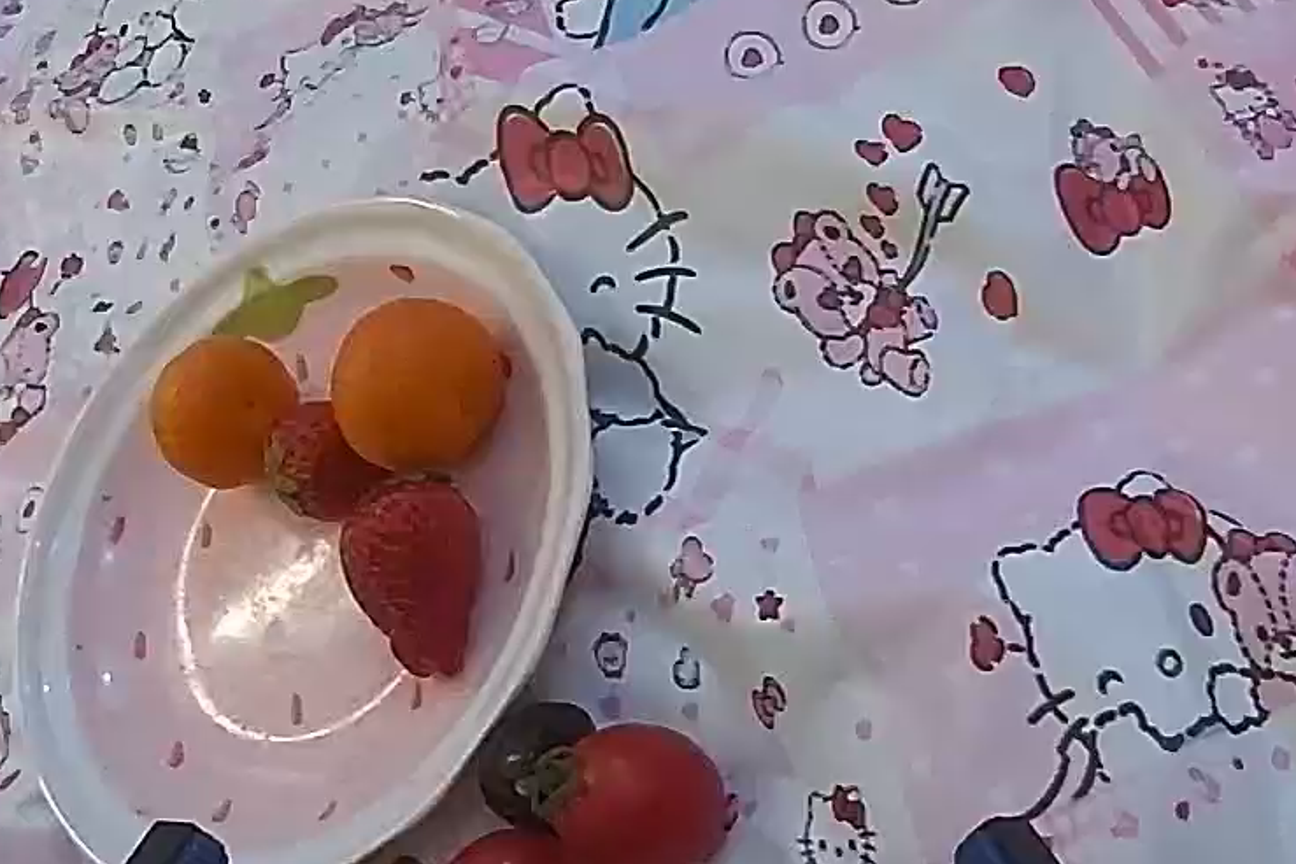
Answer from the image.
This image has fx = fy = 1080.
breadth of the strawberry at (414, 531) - 3.1 cm
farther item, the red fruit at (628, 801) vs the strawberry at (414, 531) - the strawberry
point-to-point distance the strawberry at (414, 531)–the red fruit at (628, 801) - 8.5 cm
